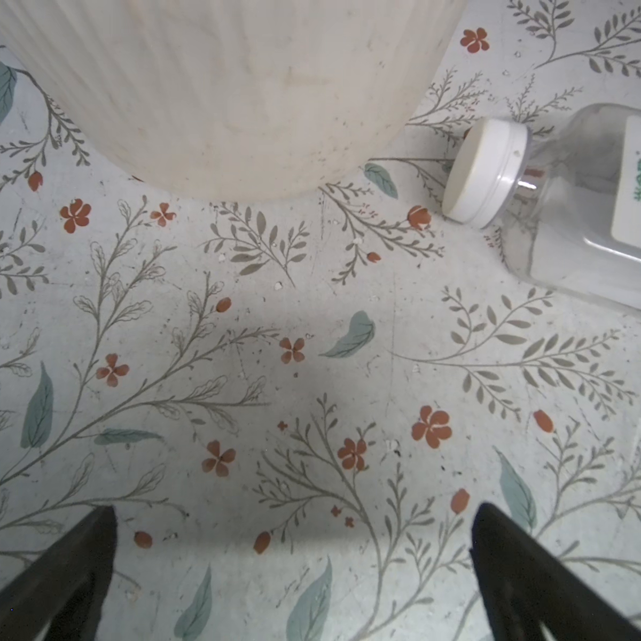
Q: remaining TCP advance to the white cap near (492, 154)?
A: Approximately 3.5 inches.
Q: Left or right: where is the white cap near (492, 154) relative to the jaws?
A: Right, judging by the image.
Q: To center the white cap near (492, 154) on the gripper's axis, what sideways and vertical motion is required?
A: You'd move 3.1 inches right and 3.1 inches up.
